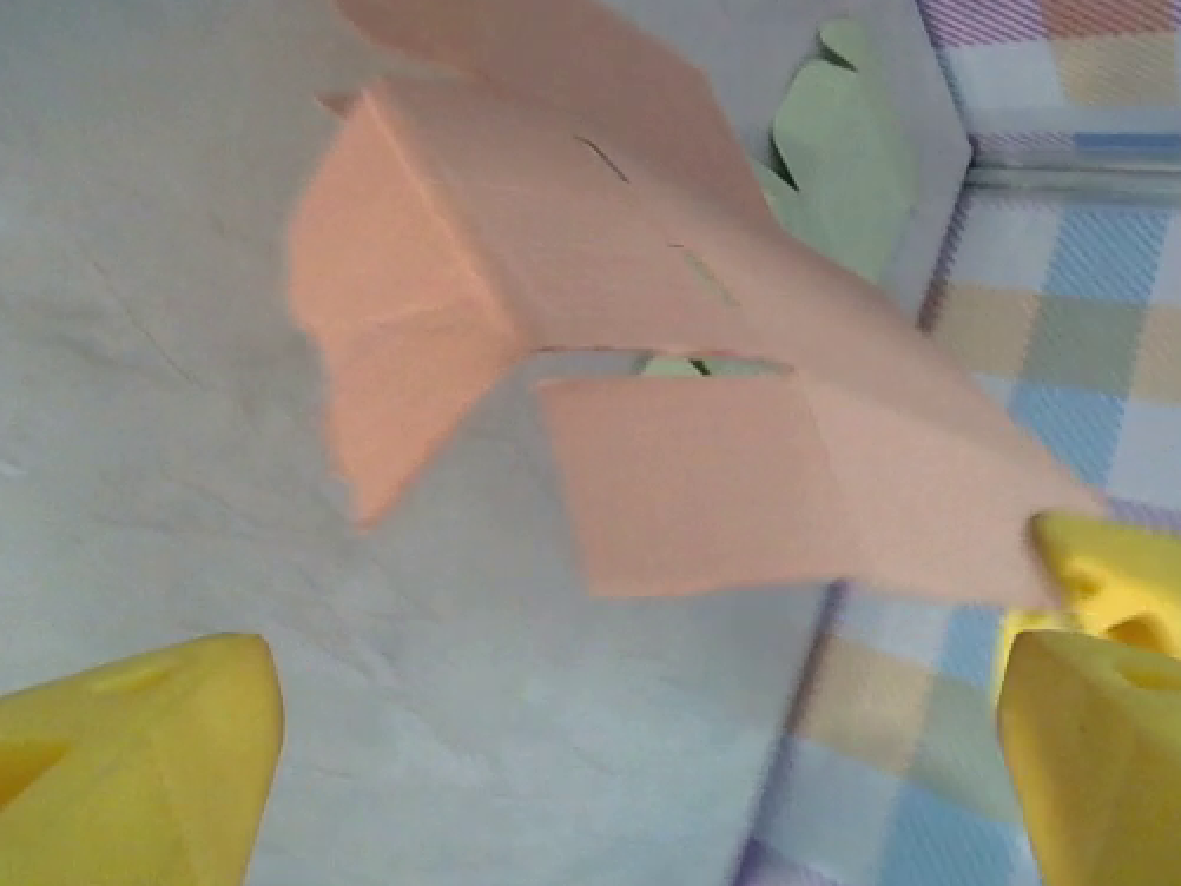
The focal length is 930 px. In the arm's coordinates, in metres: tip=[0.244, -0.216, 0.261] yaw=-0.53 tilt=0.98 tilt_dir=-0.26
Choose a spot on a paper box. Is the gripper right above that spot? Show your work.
Paper box: pixel (602, 309)
Where the gripper would land: left of the image
Offset right in the image ≈ 0.052 m
Offset up in the image ≈ 0.025 m
Image right, in the arm's axes = (cos(yaw), sin(yaw)) = (cos(-0.53), sin(-0.53)) = (0.863, -0.506)
Image up, in the arm's axes = (-sin(yaw), cos(yaw)) = (0.506, 0.863)
Move = offset right × image right + offset up × image up = 0.052 × (0.863, -0.506) + 0.025 × (0.506, 0.863) = (0.058, -0.005) m
Target = tip + move = (0.244, -0.216) + (0.058, -0.005) = (0.302, -0.221) m
Distance to move = √(0.058² + (-0.005)²) = 0.058 m
Lined up (within 0.02 m)? 0.058 ≥ 0.02, so no
